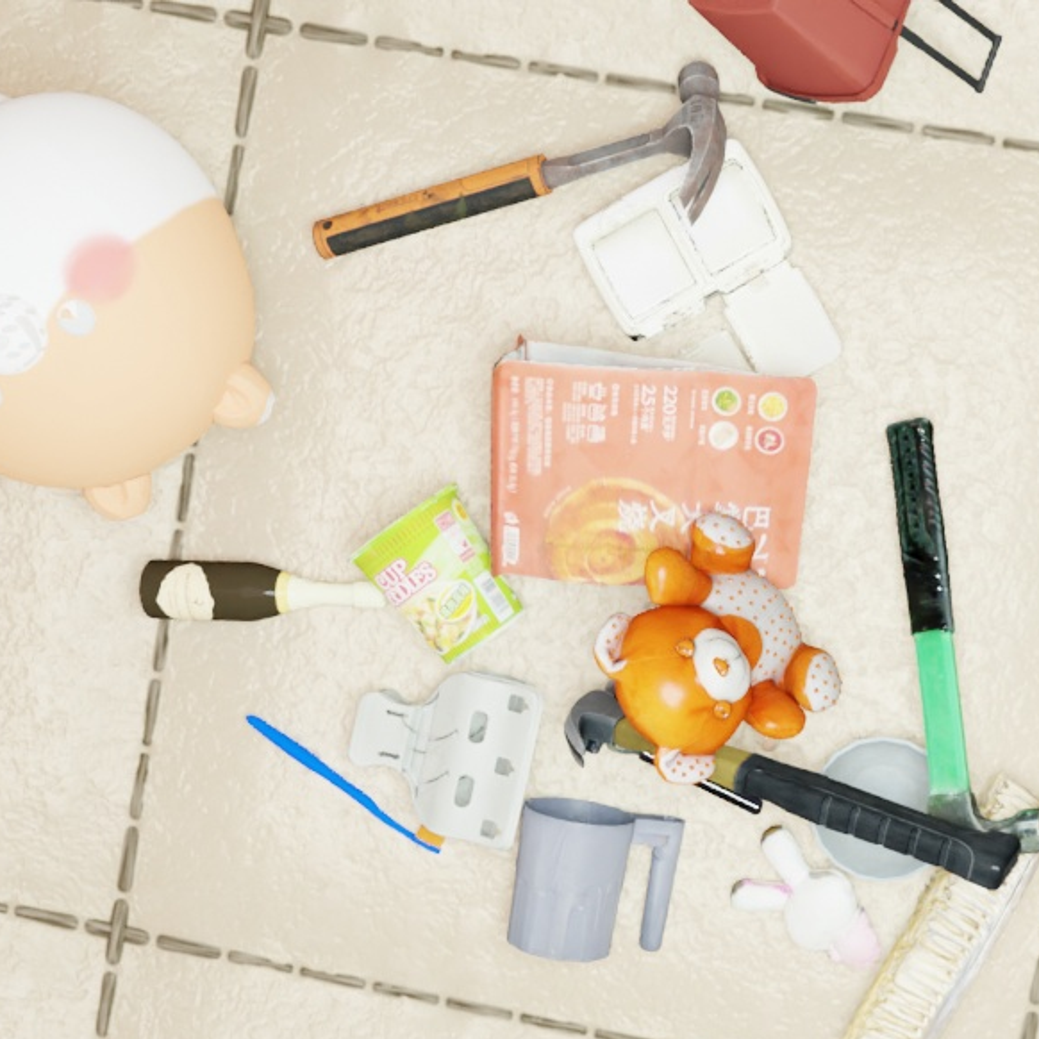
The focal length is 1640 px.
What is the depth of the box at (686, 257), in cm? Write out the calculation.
Edges: (680, 165), (786, 376)
Actual size across the view ≈ 17.0 cm
Size in pixels = √((786 - 680)² + (376 - 165)²) = 236 px
Distance from the camera = focal length · actual size / size in pixels = 1640 · 17.0 / 236 = 118.1 cm
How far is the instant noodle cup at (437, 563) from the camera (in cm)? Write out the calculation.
Edges: (402, 516), (485, 639)
Actual size across the view ≈ 10.9 cm
Size in pixels = √((485 - 402)² + (639 - 516)²) = 148 px
Distance from the camera = focal length · actual size / size in pixels = 1640 · 10.9 / 148 = 120.8 cm
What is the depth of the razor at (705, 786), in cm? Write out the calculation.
Edges: (602, 744), (763, 809)
Actual size across the view ≈ 13.0 cm
Size in pixels = √((763 - 602)² + (809 - 744)²) = 174 px
Distance from the camera = focal length · actual size / size in pixels = 1640 · 13.0 / 174 = 122.5 cm
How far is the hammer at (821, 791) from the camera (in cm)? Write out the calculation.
Edges: (567, 716), (1017, 860)
Actual size across the view ≈ 32.4 cm
Size in pixels = √((1017 - 567)² + (860 - 716)²) = 472 px
Distance from the camera = focal length · actual size / size in pixels = 1640 · 32.4 / 472 = 112.6 cm
